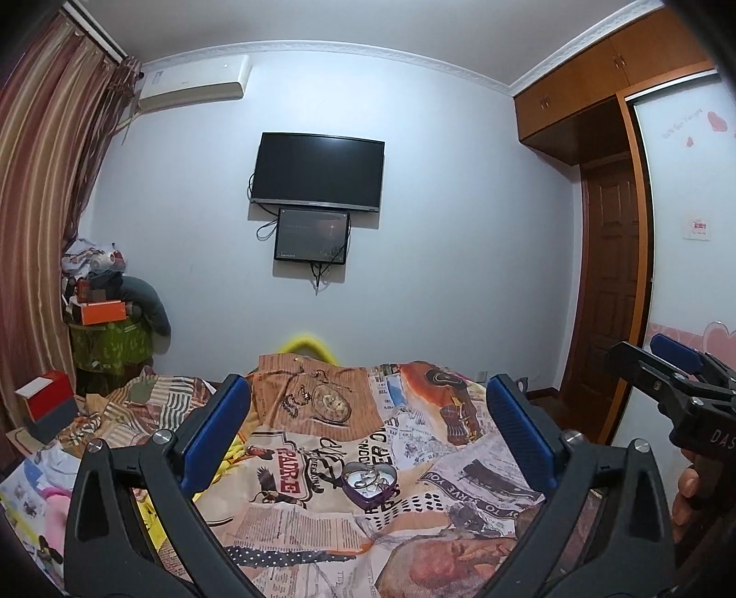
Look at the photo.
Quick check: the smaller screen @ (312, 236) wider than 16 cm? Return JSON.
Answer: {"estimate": true}
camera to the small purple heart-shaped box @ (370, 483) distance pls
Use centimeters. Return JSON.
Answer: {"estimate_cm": 42}
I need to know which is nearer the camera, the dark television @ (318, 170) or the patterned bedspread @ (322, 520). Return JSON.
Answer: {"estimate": "patterned bedspread"}
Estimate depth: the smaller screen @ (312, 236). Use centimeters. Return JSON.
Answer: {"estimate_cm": 149}
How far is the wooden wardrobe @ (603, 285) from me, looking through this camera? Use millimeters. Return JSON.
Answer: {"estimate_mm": 1571}
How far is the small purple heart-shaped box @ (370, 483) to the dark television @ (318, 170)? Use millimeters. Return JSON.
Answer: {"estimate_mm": 1486}
